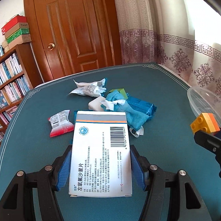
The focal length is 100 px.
the green table mat at <160, 88> distance from viewpoint	345 mm.
the white medicine box at <101, 151> depth from viewpoint	102 mm.
d(the green table mat at <160, 88>, the red-edged snack packet at <61, 125>)	342 mm.
Euclidean the wooden door at <75, 37>–the white medicine box at <101, 151>	1006 mm.
farther from lens, the wooden door at <75, 37> or the red-edged snack packet at <61, 125>	The wooden door.
direct distance the point at <182, 150>–the point at <65, 138>	264 mm.
lens-to-point at <65, 138> distance	221 mm.
the point at <182, 150> depth value	174 mm.
